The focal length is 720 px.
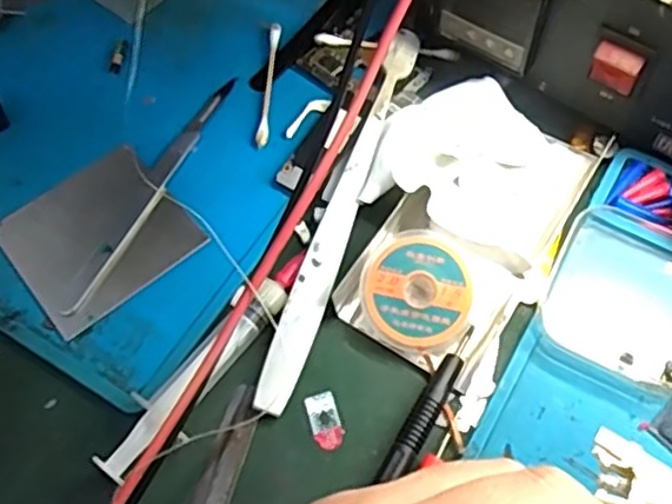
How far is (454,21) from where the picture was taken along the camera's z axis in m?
0.311

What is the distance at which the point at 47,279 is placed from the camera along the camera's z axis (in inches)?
11.77

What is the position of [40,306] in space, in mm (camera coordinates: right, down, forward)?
(-115, 20, 295)

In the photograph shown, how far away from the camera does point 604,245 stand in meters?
0.294

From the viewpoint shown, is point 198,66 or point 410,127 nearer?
point 410,127

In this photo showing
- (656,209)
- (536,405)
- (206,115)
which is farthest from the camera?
(206,115)

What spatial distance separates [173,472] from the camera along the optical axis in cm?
26.4

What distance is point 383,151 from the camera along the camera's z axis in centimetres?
30.6

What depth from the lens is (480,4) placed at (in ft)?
0.964

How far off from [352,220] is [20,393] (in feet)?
0.463

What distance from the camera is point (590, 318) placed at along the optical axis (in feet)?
0.928

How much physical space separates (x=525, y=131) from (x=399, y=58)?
6.8 centimetres

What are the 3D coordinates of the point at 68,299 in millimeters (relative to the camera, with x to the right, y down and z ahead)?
(-104, 18, 295)

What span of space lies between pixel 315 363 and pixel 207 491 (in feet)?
0.188

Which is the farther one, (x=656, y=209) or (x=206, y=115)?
(x=206, y=115)

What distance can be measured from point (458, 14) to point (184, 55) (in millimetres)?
137

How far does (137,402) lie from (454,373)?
0.115m

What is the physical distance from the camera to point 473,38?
0.310m

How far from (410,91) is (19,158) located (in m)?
0.180

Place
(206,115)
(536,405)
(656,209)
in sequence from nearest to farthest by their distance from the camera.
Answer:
(536,405), (656,209), (206,115)

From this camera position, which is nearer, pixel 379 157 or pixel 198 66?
pixel 379 157

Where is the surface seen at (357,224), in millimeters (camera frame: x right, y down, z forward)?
(9, -12, 299)

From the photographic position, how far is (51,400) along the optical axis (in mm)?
282
